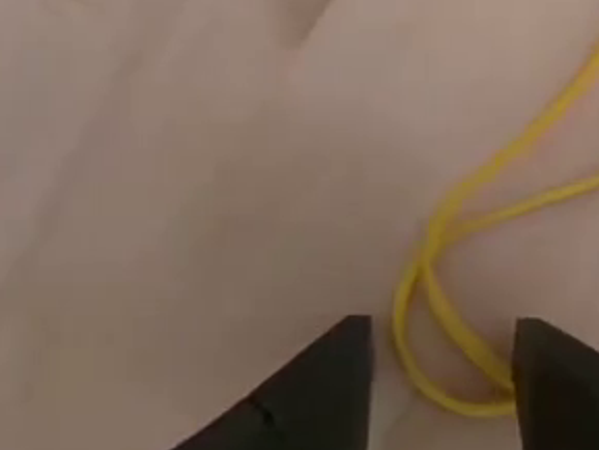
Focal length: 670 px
the point at (330, 426) vs the point at (314, 247) farther: point at (314, 247)
the point at (92, 227) depth estimate (inches): 4.3
the point at (71, 417) z distance from camera (inches): 4.3
the point at (359, 339) depth (from camera) (inches): 3.7
depth at the point at (177, 428) (inches): 4.3
real distance the point at (359, 339) to the point at (330, 426) (inches): 1.0
depth reading for the point at (372, 397) (inches): 4.2
the point at (71, 417) distance from the point at (314, 247) (inches): 1.8
